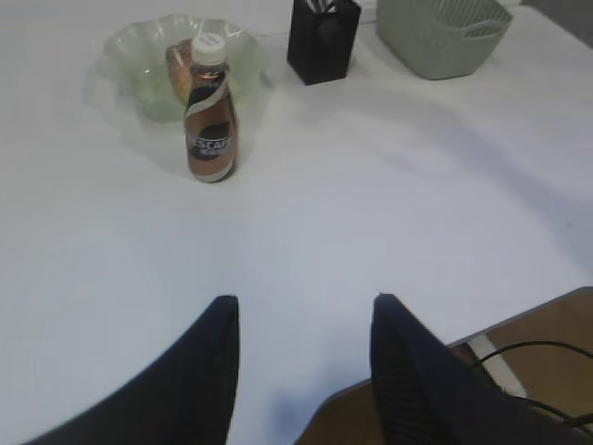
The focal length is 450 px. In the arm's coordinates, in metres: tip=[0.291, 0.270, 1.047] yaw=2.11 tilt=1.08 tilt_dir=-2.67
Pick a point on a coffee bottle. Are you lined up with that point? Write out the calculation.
Coffee bottle: pixel (210, 118)
Spot straight below the gripper: below the image
Error right in the image ≈ -0.070 m
Error up in the image ≈ 0.315 m
Image right, in the arm's axes = (cos(yaw), sin(yaw)) = (cos(2.11), sin(2.11)) = (-0.513, 0.858)
Image up, in the arm's axes = (-sin(yaw), cos(yaw)) = (-0.858, -0.513)
Move = error right * image right + error up * image up = -0.070 * (-0.513, 0.858) + 0.315 * (-0.858, -0.513) = (-0.234, -0.222) m
Goal = tip + move = (0.291, 0.270) + (-0.234, -0.222) = (0.057, 0.048) m
Length of the move = sqrt((-0.234)^2 + (-0.222)^2) = 0.323 m
Lined up (within 0.02 m)? 0.323 >= 0.02, so no
